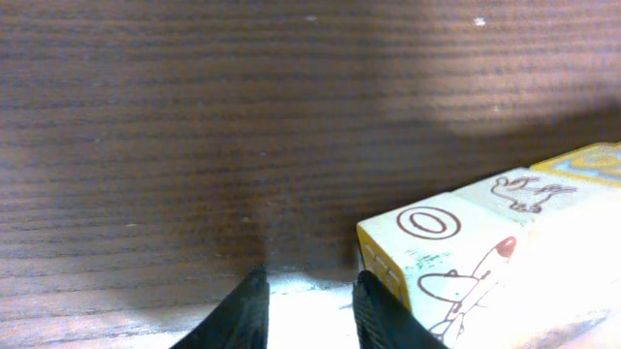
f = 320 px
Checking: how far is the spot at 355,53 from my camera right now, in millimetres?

about 88 millimetres

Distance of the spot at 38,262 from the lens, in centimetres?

about 8.3 centimetres

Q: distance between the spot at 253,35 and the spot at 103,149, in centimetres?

about 4.9 centimetres

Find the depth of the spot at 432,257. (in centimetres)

about 7.6 centimetres

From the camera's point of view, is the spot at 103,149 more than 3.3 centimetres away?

yes

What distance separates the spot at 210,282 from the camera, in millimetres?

about 93 millimetres

